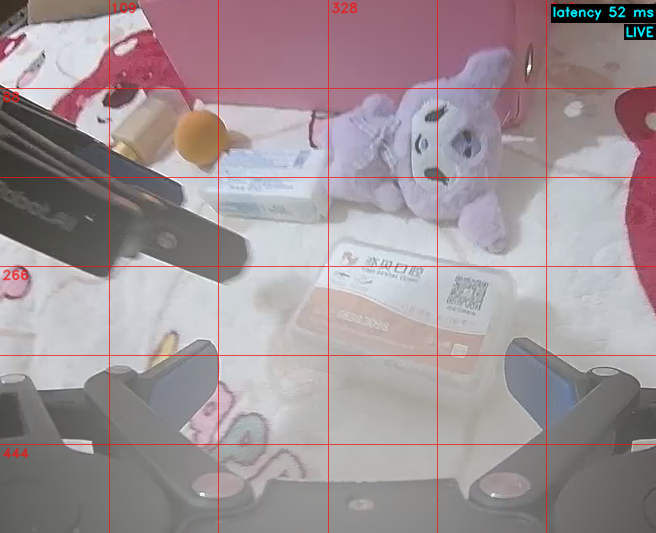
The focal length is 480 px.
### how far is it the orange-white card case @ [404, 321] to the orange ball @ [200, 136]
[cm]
21.1 cm.

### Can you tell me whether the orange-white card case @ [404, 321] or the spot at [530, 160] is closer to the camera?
The orange-white card case @ [404, 321].

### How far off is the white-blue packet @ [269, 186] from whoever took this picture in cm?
28.5 cm.

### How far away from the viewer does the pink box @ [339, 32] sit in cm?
26.8 cm.

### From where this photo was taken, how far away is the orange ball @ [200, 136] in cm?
32.7 cm.

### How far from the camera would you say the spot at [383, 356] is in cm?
19.2 cm.

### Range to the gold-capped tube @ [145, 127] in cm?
36.7 cm.

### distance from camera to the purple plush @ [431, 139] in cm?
23.8 cm.

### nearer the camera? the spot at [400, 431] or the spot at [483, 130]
The spot at [400, 431].

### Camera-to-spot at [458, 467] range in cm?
18.1 cm.

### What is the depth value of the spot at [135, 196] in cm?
13.4 cm.

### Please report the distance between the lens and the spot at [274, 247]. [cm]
27.9 cm.

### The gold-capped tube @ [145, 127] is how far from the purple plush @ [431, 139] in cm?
24.5 cm.

